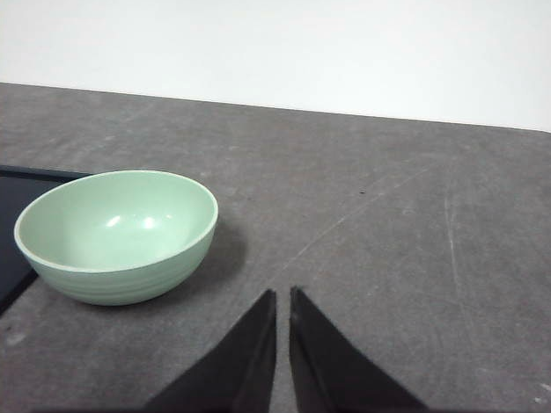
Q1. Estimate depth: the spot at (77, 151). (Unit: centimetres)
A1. 50.9 centimetres.

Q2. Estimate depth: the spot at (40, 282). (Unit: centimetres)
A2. 30.7 centimetres.

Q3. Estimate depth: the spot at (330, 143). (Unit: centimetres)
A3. 58.8 centimetres.

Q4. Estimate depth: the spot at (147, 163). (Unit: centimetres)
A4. 49.5 centimetres.

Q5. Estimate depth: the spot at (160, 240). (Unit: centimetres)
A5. 35.2 centimetres.

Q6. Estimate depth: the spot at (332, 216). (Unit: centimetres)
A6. 41.3 centimetres.

